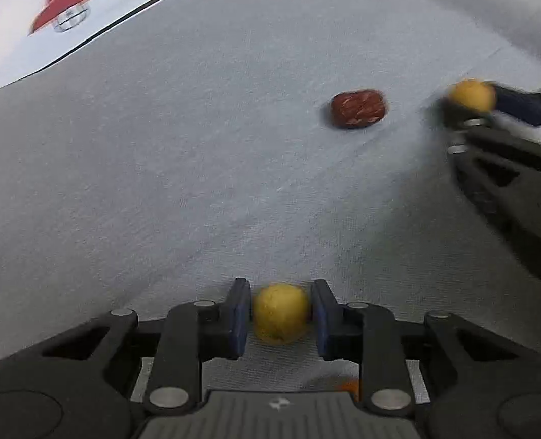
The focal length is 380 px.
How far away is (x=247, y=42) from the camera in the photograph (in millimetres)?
223

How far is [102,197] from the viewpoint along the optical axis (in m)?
0.19

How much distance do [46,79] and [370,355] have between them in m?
0.27

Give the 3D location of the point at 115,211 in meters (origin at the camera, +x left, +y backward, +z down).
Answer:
(0.081, -0.186, -0.003)

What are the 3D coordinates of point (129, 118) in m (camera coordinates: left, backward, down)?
(0.085, -0.207, -0.059)

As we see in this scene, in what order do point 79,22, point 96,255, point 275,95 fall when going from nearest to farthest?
point 96,255, point 275,95, point 79,22

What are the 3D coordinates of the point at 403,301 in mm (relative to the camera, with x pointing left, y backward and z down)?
(-60, -161, 38)

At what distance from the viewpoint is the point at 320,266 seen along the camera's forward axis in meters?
0.17

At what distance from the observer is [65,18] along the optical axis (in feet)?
0.83

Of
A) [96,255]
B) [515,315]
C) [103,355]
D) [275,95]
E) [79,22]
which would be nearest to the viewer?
[103,355]

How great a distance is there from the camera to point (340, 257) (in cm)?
17.1

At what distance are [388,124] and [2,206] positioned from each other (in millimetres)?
236

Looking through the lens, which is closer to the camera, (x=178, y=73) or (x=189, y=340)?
(x=189, y=340)

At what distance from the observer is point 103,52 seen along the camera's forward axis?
231 mm

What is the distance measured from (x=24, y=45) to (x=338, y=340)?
0.33 metres

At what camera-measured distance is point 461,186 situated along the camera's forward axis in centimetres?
13.6

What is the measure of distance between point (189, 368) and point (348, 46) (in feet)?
0.70

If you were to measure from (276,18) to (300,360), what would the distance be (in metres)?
0.21

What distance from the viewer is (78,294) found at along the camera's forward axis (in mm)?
171

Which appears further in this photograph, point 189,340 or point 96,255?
point 96,255

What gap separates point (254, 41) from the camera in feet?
0.73

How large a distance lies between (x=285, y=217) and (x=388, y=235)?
0.05 m

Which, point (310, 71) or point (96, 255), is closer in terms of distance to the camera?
point (96, 255)
